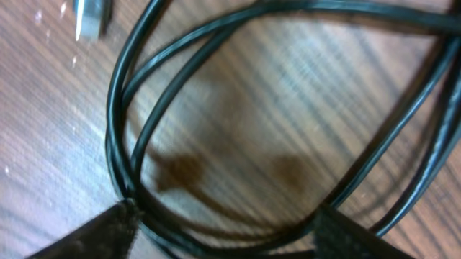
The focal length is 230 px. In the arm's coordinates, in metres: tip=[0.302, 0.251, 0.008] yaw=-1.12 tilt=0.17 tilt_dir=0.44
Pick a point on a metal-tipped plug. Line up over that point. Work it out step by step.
Metal-tipped plug: at (91, 10)
Where the gripper would land: (228, 192)
Gap right in the picture ≈ -0.055 m
Gap up in the picture ≈ 0.080 m
Picture right, in the arm's axes = (cos(yaw), sin(yaw)) = (cos(-1.12), sin(-1.12)) = (0.436, -0.900)
Picture up, in the arm's axes = (-sin(yaw), cos(yaw)) = (0.900, 0.436)
Move = gap right × picture right + gap up × picture up = -0.055 × (0.436, -0.900) + 0.080 × (0.900, 0.436) = (0.048, 0.084) m
Goal = tip + move = (0.302, 0.251) + (0.048, 0.084) = (0.350, 0.335) m
Distance to move = √(0.048² + 0.084²) = 0.097 m
Lined up already (within 0.02 m)? 0.097 ≥ 0.02, so no
